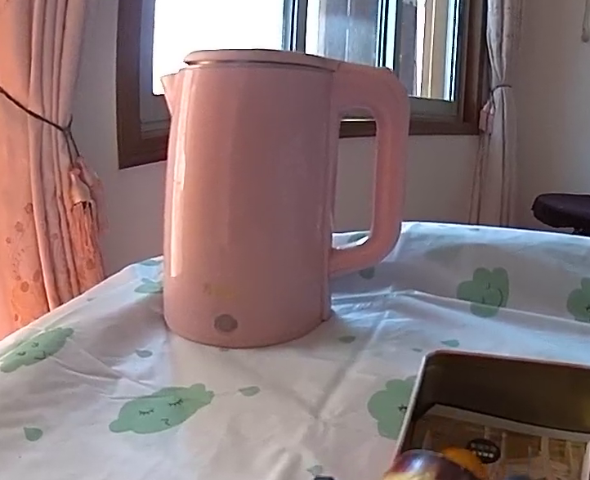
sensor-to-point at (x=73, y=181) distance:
83.6 centimeters
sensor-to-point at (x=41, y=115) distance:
79.1 centimeters
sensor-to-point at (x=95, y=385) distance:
31.0 centimeters
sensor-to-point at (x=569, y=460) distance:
21.0 centimeters
